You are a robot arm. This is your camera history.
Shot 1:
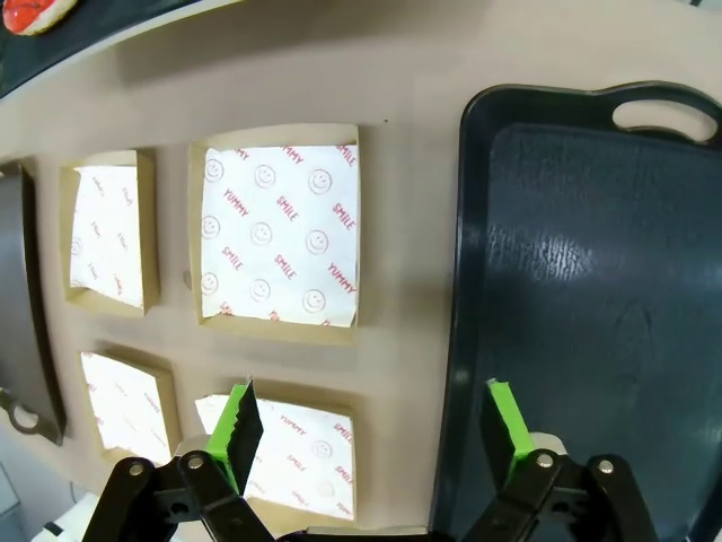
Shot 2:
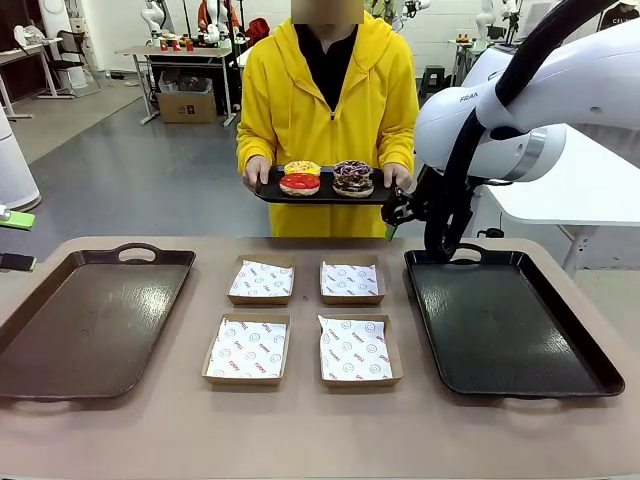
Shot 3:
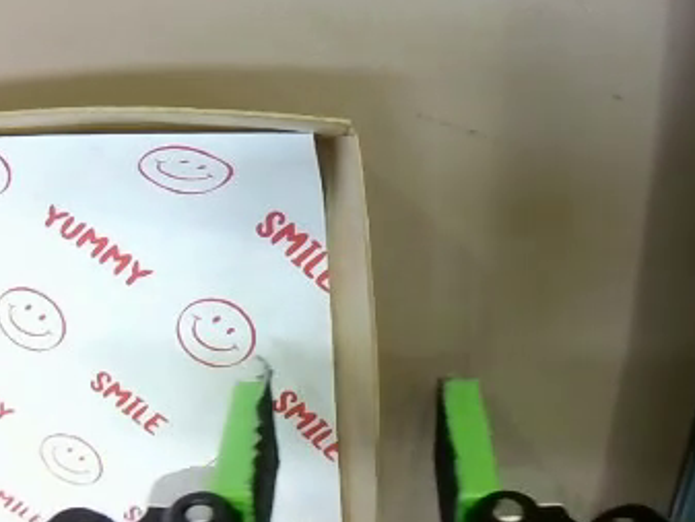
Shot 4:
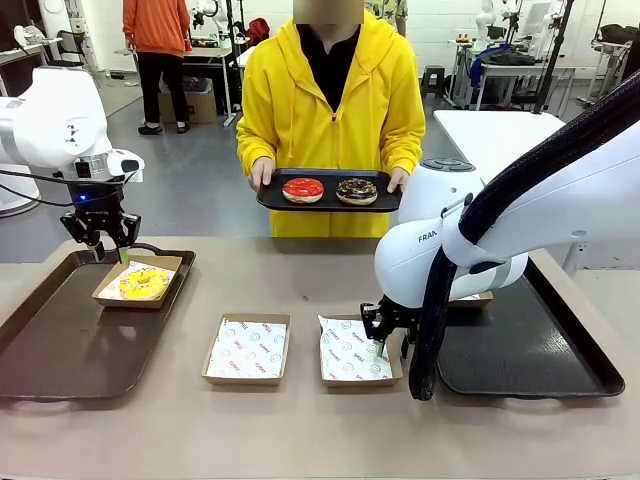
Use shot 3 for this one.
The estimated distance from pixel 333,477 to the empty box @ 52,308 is 7.8cm.
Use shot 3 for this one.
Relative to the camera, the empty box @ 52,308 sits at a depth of 16.3cm.
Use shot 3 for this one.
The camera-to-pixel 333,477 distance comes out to 17.9cm.
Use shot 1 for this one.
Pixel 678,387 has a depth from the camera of 23.6cm.
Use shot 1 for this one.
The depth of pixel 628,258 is 23.5cm.
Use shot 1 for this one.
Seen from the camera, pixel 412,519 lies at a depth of 32.1cm.
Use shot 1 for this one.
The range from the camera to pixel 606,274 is 24.1cm.
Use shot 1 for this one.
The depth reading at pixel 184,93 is 30.3cm.
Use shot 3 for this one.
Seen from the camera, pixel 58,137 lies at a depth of 13.0cm.
